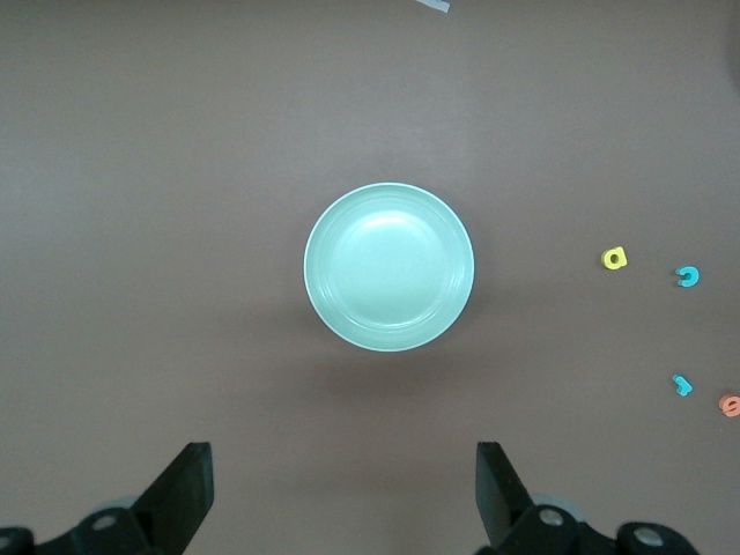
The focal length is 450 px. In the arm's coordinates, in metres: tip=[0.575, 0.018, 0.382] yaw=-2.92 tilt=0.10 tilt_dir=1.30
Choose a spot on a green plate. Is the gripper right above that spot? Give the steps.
Green plate: at (389, 265)
Spot straight below the gripper: (379, 279)
Offset right in the picture ≈ 0.011 m
Offset up in the picture ≈ 0.016 m
Picture right, in the arm's axes = (cos(yaw), sin(yaw)) = (cos(-2.92), sin(-2.92)) = (-0.976, -0.220)
Picture up, in the arm's axes = (-sin(yaw), cos(yaw)) = (0.220, -0.976)
Move = offset right × picture right + offset up × picture up = 0.011 × (-0.976, -0.220) + 0.016 × (0.220, -0.976) = (-0.007, -0.018) m
Goal = tip + move = (0.575, 0.018) + (-0.007, -0.018) = (0.568, 0.000) m
Length of the move = √((-0.007)² + (-0.018)²) = 0.019 m
Lined up (within 0.02 m)? 0.019 < 0.02, so yes
